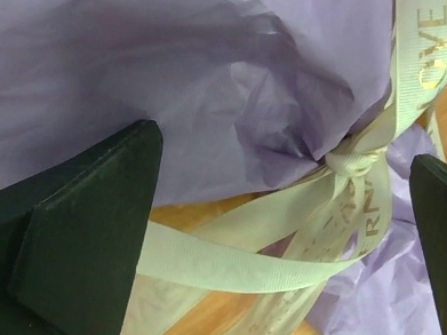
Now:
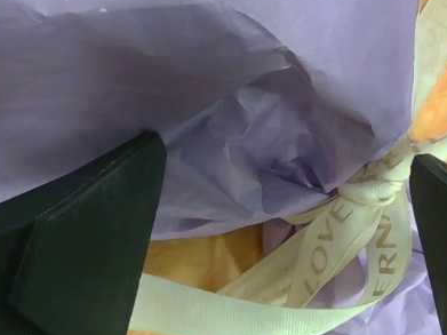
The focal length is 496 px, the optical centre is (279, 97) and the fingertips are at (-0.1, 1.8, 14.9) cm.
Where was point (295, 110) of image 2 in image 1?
[283, 81]
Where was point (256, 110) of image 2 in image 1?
[248, 83]
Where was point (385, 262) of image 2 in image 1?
[371, 225]
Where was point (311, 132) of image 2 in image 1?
[298, 101]
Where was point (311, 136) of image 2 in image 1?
[298, 106]
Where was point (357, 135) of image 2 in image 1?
[339, 99]
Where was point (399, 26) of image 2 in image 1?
out of view
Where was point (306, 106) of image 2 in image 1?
[292, 76]
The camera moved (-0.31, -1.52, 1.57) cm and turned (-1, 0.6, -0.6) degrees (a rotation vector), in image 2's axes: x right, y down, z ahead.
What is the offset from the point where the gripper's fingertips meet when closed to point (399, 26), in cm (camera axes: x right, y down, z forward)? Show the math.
In image 1: out of view, so can't triangulate
Depth by eye ≈ 13.1 cm
Right of the camera = (x - centre x) * depth / focal length = (399 - 279) * 13.1 / 496 = 3.2 cm
Down from the camera = (y - centre y) * depth / focal length = (26 - 97) * 13.1 / 496 = -1.9 cm
Offset = (right, down, depth) - fingertips = (3.2, -1.9, 13.1) - (-0.1, 1.8, 14.9) = (3.3, -3.7, -1.8) cm
Would closing now pinch that exact spot? no
